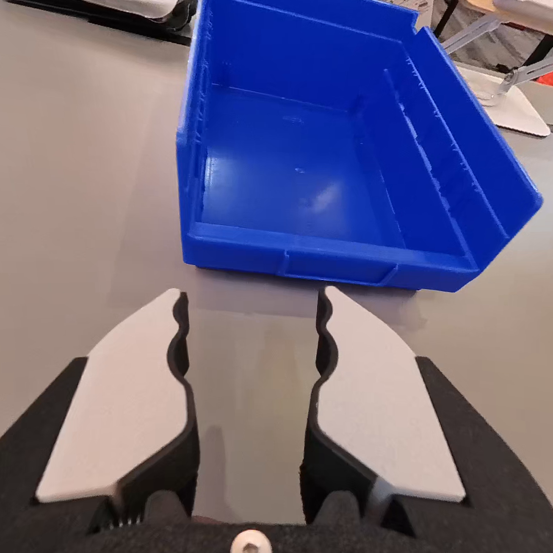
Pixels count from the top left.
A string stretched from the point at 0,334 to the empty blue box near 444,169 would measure 0.34 m.
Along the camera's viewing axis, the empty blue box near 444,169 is 0.30 m out.
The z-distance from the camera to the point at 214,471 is 0.17 m.
